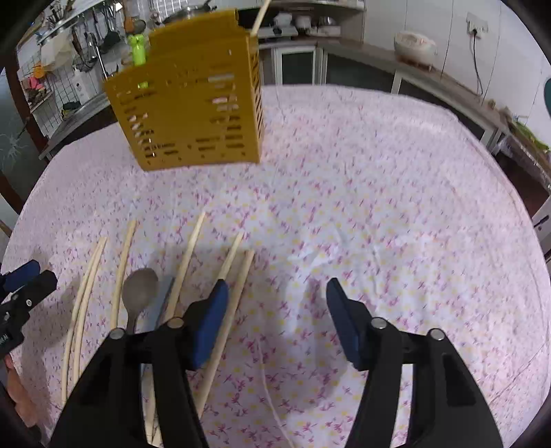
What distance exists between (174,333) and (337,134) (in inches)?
10.36

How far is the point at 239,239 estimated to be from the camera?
166mm

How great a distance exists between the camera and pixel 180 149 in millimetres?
202

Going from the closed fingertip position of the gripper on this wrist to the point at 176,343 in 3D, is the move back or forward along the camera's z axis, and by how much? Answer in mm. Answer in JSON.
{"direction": "back", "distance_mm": 66}

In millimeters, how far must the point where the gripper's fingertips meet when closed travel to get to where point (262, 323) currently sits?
29

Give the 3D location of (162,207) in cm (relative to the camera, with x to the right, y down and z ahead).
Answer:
(-11.2, -1.8, 18.8)

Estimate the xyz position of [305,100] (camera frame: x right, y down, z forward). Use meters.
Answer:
(0.049, -0.205, 0.301)

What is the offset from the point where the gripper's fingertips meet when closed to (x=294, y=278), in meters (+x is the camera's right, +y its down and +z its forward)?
(0.012, 0.001, 0.018)

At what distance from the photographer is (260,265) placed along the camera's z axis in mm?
154

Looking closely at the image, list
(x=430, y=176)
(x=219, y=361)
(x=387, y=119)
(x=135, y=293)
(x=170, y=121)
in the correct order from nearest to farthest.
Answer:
(x=219, y=361), (x=135, y=293), (x=170, y=121), (x=430, y=176), (x=387, y=119)

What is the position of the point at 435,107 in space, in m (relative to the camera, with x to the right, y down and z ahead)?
(0.377, -0.280, 0.334)

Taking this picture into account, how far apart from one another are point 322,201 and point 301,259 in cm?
6.0

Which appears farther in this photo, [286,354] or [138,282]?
[138,282]

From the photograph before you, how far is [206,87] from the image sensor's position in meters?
0.146

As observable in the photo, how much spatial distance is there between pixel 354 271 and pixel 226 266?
9.5 cm

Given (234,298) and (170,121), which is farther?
(170,121)

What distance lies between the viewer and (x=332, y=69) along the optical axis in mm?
991

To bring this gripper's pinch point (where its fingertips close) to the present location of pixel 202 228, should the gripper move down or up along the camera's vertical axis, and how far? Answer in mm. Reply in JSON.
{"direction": "up", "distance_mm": 34}

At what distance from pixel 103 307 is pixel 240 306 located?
130 millimetres

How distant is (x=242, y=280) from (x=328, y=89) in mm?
368

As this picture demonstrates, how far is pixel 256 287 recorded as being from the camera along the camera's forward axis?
145 mm

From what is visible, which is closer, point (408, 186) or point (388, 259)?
point (388, 259)

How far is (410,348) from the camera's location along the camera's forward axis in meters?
0.061

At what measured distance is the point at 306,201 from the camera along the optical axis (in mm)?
185

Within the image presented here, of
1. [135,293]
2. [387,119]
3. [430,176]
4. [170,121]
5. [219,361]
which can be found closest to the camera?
[219,361]

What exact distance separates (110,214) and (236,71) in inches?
7.80

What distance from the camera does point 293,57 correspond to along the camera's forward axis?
2.977ft
